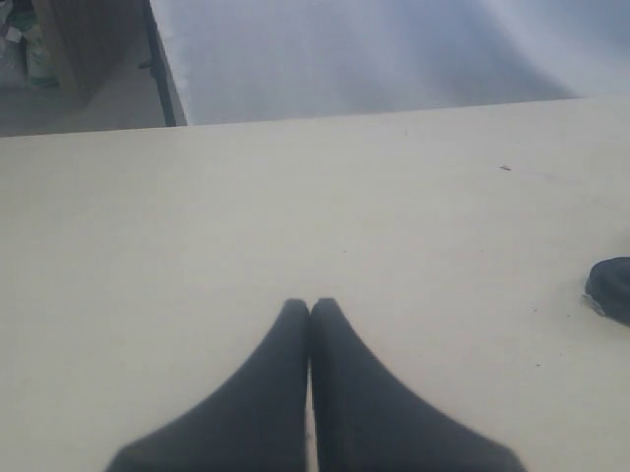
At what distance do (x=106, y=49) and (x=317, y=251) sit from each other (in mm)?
2688

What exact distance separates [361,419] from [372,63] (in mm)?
1021

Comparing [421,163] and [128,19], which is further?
[128,19]

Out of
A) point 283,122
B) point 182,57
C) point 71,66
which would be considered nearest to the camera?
point 283,122

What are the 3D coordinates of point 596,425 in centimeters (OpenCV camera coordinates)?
(16.6, 12.5, 28.8)

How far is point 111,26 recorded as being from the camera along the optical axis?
8.911ft

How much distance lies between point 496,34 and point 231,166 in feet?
2.477

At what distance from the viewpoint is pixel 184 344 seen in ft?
1.121

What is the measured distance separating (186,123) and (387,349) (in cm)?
78.5

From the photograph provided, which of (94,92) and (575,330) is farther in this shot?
(94,92)

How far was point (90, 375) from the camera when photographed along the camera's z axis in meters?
0.322

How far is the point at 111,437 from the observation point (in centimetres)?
28.5

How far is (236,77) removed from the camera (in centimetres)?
97.2

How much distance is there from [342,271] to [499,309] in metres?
0.124

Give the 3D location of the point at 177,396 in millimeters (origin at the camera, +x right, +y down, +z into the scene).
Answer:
(-85, 115, 307)

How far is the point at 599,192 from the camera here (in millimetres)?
505

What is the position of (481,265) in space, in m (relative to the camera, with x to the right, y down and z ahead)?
(0.142, 0.043, 0.410)

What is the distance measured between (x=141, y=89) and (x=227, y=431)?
2889 mm

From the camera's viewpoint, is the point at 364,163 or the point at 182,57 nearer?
the point at 364,163

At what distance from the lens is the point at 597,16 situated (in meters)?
1.053

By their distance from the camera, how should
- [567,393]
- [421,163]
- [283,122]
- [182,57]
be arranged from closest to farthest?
[567,393], [421,163], [283,122], [182,57]

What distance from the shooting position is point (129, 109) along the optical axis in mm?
2461

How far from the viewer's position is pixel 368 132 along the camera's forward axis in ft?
2.088
